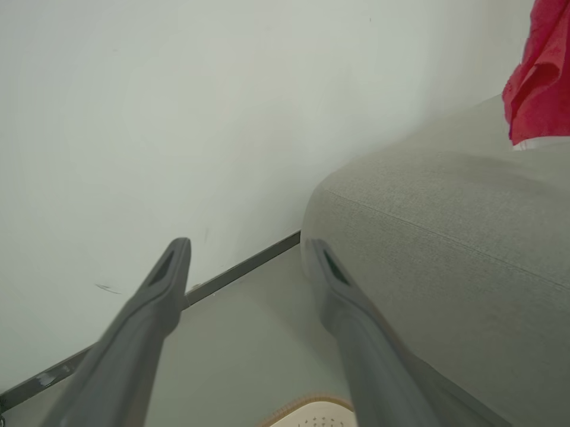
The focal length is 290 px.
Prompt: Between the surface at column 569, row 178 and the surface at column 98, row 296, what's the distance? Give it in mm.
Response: 902 millimeters

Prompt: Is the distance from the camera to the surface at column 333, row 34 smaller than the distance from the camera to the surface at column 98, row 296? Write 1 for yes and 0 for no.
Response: 0

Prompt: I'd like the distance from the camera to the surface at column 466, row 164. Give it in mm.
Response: 529 millimeters

